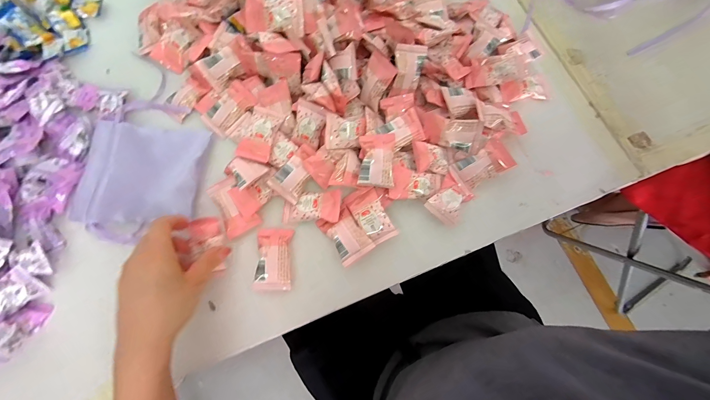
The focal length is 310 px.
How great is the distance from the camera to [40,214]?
0.358 meters

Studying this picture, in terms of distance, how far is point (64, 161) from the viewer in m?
0.374

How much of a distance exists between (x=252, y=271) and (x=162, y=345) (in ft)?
0.350

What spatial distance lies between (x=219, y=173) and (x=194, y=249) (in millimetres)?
100

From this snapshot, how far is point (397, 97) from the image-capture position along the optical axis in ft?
1.225

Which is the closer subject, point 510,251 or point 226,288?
point 226,288

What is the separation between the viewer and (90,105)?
0.407 meters

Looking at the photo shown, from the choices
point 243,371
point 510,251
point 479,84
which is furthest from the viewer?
point 510,251

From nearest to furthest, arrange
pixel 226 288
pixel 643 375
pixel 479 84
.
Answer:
pixel 643 375
pixel 226 288
pixel 479 84

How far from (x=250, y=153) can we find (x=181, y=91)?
13.6 cm

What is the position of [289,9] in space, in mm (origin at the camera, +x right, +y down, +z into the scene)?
(-79, -231, 371)

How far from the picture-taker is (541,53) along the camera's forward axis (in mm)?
423

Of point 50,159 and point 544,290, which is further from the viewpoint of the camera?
point 544,290

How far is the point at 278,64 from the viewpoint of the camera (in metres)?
0.368

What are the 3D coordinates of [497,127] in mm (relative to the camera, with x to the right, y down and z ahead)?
(173, -88, 373)

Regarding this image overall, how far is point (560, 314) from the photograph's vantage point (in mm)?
990

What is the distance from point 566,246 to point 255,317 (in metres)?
1.088

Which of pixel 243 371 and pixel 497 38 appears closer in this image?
pixel 497 38

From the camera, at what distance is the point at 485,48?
0.403 metres

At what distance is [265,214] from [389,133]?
176 mm

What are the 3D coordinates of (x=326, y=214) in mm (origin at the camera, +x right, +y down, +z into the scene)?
(-33, 16, 355)

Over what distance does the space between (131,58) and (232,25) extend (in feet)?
0.550

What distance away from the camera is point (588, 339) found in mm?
239
